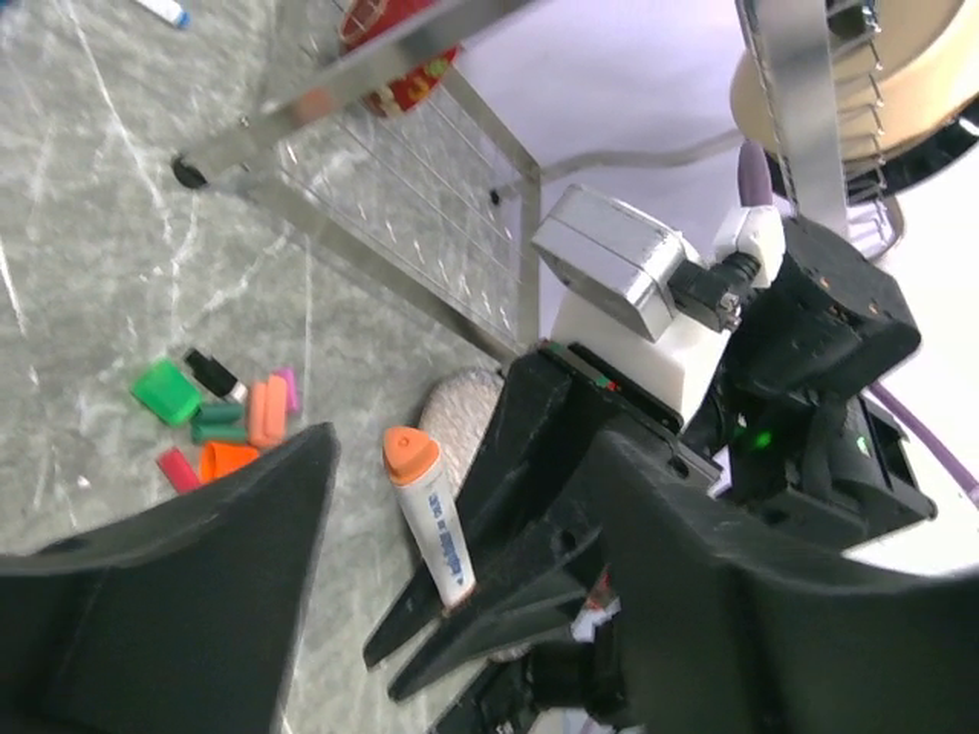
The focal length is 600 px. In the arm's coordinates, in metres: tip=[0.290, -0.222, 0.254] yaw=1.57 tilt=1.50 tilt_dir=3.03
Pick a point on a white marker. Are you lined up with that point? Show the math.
White marker: pixel (413, 457)
Spot straight below the gripper: (5, 562)
Error right in the picture ≈ -0.013 m, after correcting for the viewing angle (in raw pixels, the point is right of the landing spot)
Error up in the picture ≈ -0.008 m, after correcting for the viewing angle (in raw pixels, the point is above the landing spot)
Picture right, in the arm's axes = (cos(yaw), sin(yaw)) = (cos(1.57), sin(1.57)) = (0.001, 1.000)
Picture up, in the arm's axes = (-sin(yaw), cos(yaw)) = (-1.000, 0.001)
Move = error right × picture right + error up × picture up = -0.013 × (0.001, 1.000) + (-0.008) × (-1.000, 0.001) = (0.008, -0.013) m
Goal = tip + move = (0.290, -0.222) + (0.008, -0.013) = (0.298, -0.235) m
Distance to move = √(0.008² + (-0.013)²) = 0.015 m
Lined up (within 0.02 m)? 0.015 < 0.02, so yes
